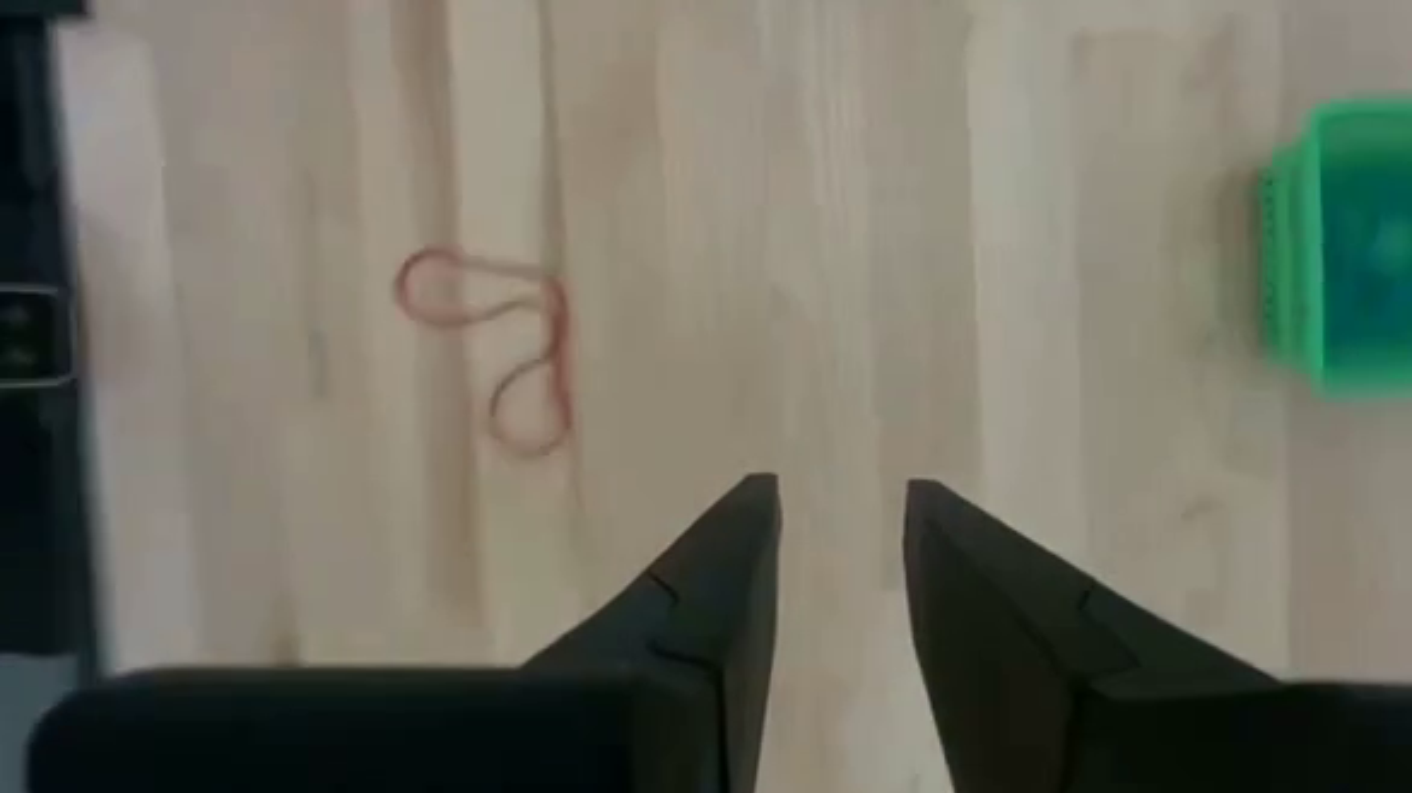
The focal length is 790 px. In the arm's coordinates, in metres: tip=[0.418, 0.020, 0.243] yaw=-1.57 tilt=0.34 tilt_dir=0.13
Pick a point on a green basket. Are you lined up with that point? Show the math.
Green basket: at (1401, 275)
Where the gripper would land: (824, 402)
Error right in the picture ~ 0.255 m
Error up in the picture ~ 0.058 m
Picture right, in the arm's axes = (cos(yaw), sin(yaw)) = (cos(-1.57), sin(-1.57)) = (0.001, -1.000)
Picture up, in the arm's axes = (-sin(yaw), cos(yaw)) = (1.000, 0.001)
Move = error right * picture right + error up * picture up = 0.255 * (0.001, -1.000) + 0.058 * (1.000, 0.001) = (0.058, -0.255) m
New position = tip + move = (0.418, 0.020) + (0.058, -0.255) = (0.476, -0.235) m
Distance to move = sqrt(0.058**2 + (-0.255)**2) = 0.262 m
Lined up (within 0.02 m)? 0.262 >= 0.02, so no
